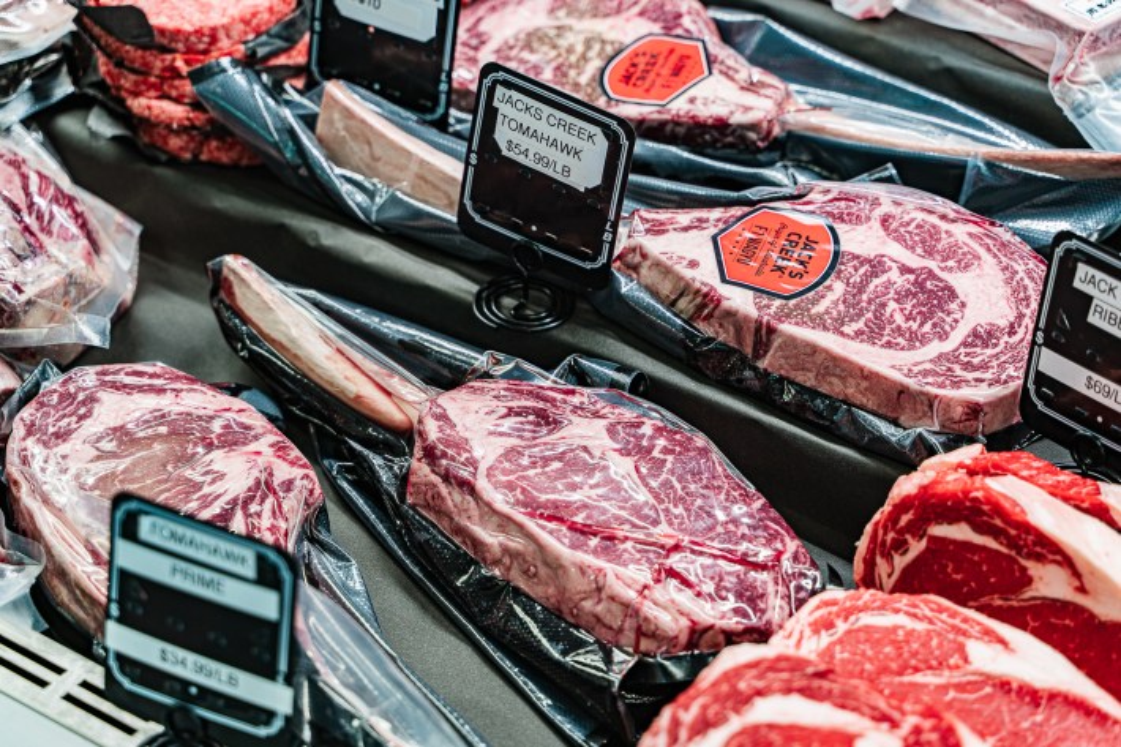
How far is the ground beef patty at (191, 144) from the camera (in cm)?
286.1
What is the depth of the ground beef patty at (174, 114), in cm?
278.3
